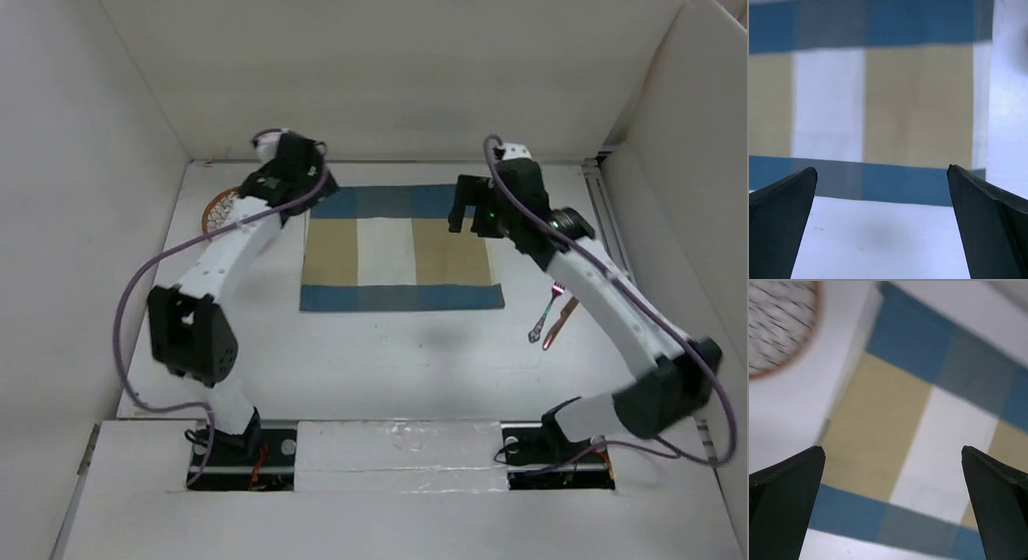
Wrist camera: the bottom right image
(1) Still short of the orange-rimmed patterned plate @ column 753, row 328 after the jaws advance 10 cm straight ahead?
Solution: yes
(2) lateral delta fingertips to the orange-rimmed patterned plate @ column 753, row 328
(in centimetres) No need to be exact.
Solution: 18 cm left
